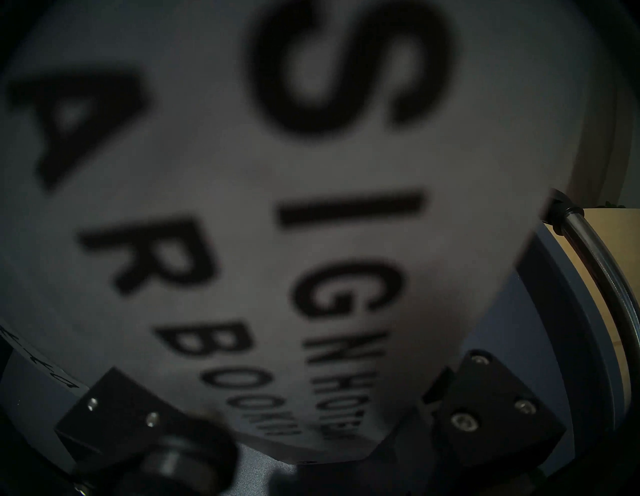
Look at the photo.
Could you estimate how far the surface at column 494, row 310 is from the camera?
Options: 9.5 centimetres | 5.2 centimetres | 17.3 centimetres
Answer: 17.3 centimetres
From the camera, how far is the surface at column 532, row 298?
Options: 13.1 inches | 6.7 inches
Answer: 6.7 inches
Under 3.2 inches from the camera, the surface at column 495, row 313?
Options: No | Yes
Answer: No
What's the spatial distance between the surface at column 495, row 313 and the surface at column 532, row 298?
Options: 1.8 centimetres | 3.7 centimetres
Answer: 3.7 centimetres
